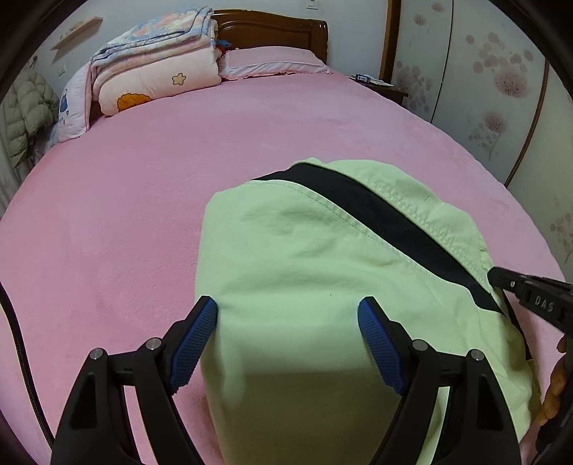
distance from camera to the pink pillow located at (271, 62): 88.7 cm.
nearest pick (the nightstand located at (380, 90), the pink bed located at (144, 171)): The pink bed.
deeper of the light green garment located at (314, 271) and the surface at (433, 159): The surface at (433, 159).
the surface at (336, 391) camera distance: 9.2 cm.
distance between the pink pillow located at (271, 62) and the nightstand located at (380, 90): 74.2 cm.
the surface at (366, 343) depth: 10.0 cm.
range to the surface at (207, 117): 47.7 cm.
Distance (the light green garment located at (314, 271), the surface at (336, 391)): 6.9 cm.
